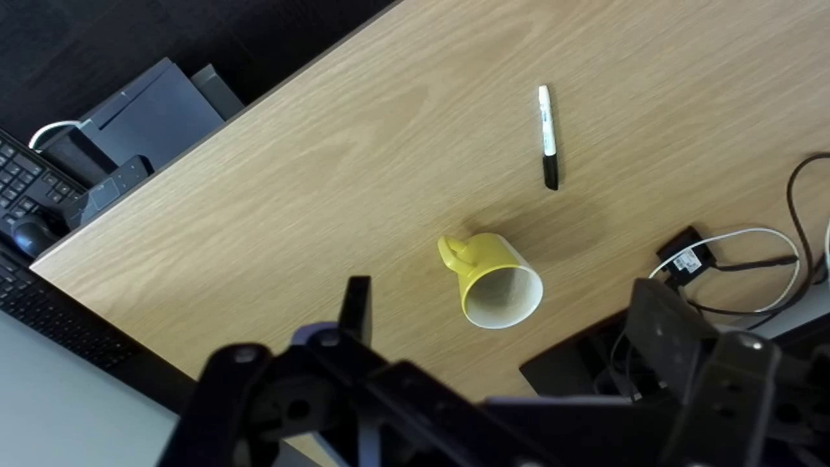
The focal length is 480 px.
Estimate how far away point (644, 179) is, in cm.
63.6
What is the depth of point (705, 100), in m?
0.587
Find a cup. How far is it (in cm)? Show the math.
Location: (487, 255)
Edges: (477, 234), (514, 325)
Apparent span = sqrt((514 - 477)^2 + (325 - 234)^2) = 98 px
Actual span ≈ 12.2 cm
Distance = focal length * actual span / apparent span = 480 * 12.2 / 98 = 59.8 cm
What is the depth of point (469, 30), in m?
0.502
